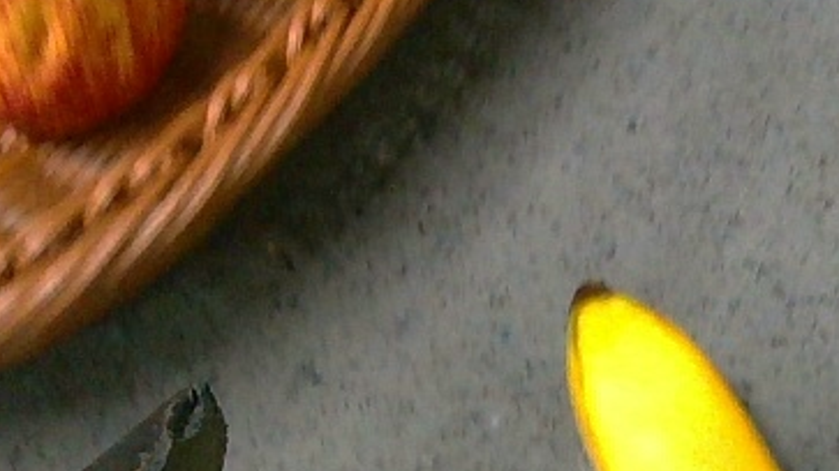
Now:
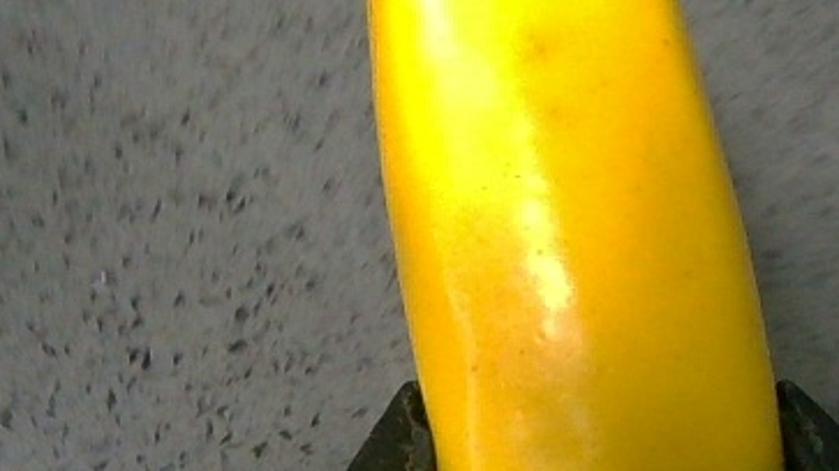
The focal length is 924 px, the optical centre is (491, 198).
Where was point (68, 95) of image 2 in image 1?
[807, 5]
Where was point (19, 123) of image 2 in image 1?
[783, 20]
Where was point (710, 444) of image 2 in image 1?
out of view
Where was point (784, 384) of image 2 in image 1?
on the gripper
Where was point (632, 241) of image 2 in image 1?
out of view
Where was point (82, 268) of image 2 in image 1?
out of view
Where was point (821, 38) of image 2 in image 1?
out of view
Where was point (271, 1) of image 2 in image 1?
out of view
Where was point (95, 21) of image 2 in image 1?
out of view
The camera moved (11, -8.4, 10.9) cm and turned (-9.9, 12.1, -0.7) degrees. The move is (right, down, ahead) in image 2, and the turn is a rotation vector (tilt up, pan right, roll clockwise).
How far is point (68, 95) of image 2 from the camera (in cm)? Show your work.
In image 1: (807, 5)
Lens distortion: small
Corrected for the turn = (807, 5) rotated by (9.9, -12.1, 0.7) degrees = (614, -153)
Shift in x = 614 - 68 = 546 px
Pixels from centre = 614 - 491 = 123 px
Depth = (focal length * move right - pixels from centre * move ahead) / shift = (924 * 11 - 123 * 10.9) / 546 = (10164 - 1340.7) / 546 = 8823.3 / 546 = 16.2 cm
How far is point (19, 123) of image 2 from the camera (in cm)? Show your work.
In image 1: (783, 20)
Lens distortion: small
Corrected for the turn = (783, 20) rotated by (9.9, -12.1, 0.7) degrees = (590, -139)
Shift in x = 590 - 19 = 571 px
Pixels from centre = 590 - 491 = 99 px
Depth = (focal length * move right - pixels from centre * move ahead) / shift = (924 * 11 - 99 * 10.9) / 571 = (10164 - 1079.1) / 571 = 9084.9 / 571 = 15.9 cm
